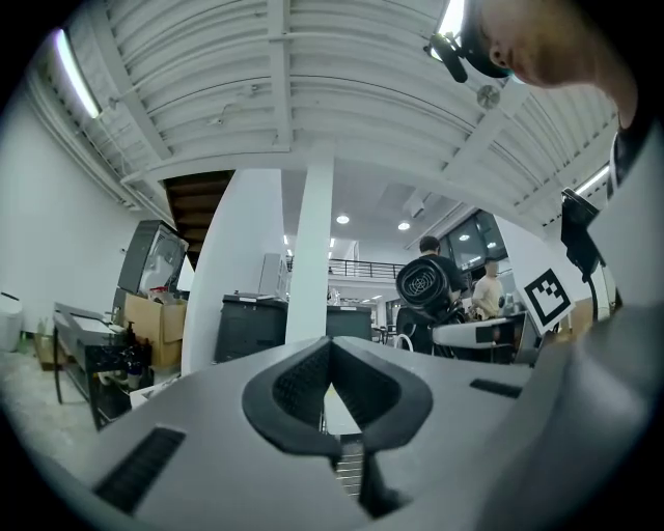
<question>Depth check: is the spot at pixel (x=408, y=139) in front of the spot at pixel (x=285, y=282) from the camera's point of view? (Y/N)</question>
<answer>Y</answer>
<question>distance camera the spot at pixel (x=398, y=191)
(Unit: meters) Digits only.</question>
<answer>4.69</answer>
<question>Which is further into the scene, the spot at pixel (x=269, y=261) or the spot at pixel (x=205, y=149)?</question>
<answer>spot at pixel (x=269, y=261)</answer>
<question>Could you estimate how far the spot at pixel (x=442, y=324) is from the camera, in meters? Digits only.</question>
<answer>0.18</answer>
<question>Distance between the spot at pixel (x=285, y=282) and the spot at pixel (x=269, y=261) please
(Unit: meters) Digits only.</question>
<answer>0.76</answer>
